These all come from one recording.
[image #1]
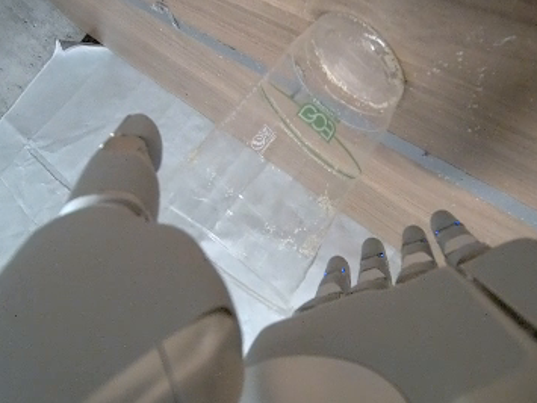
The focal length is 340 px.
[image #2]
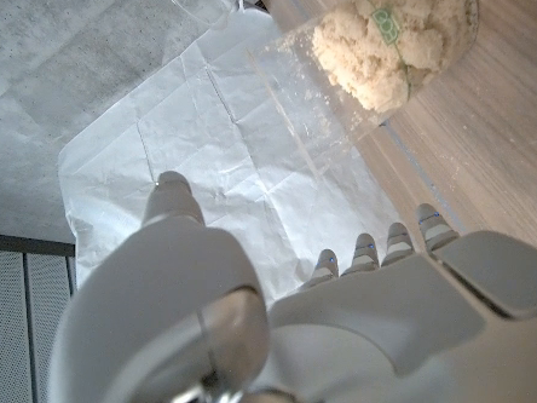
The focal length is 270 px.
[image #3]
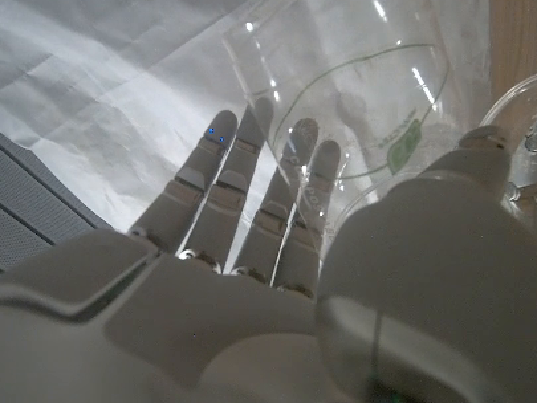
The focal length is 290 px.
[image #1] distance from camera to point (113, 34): 62.4 cm.
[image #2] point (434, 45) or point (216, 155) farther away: Point (216, 155).
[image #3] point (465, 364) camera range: 4.2 cm.
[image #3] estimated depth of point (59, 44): 48.4 cm.
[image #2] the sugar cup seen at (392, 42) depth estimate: 14.2 cm.
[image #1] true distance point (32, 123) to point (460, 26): 92.1 cm.
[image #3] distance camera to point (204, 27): 46.2 cm.
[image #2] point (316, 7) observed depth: 41.1 cm.
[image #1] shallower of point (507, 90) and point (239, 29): Point (507, 90).
